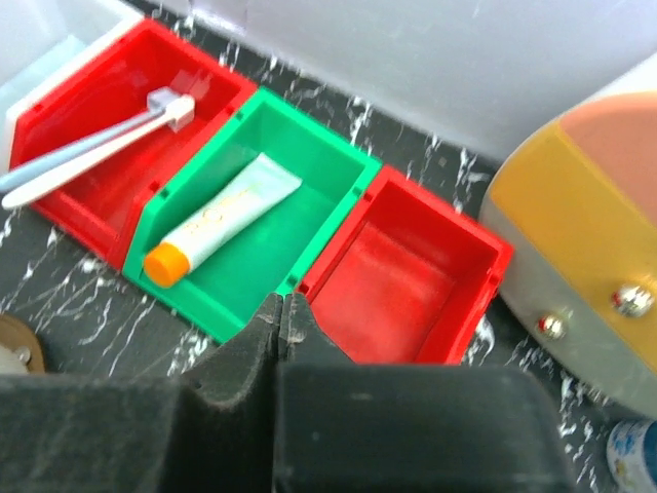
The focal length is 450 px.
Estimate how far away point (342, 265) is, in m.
0.40
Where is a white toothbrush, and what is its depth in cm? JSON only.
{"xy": [177, 115], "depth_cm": 41.1}
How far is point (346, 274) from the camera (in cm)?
39.5
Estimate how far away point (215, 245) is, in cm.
33.7
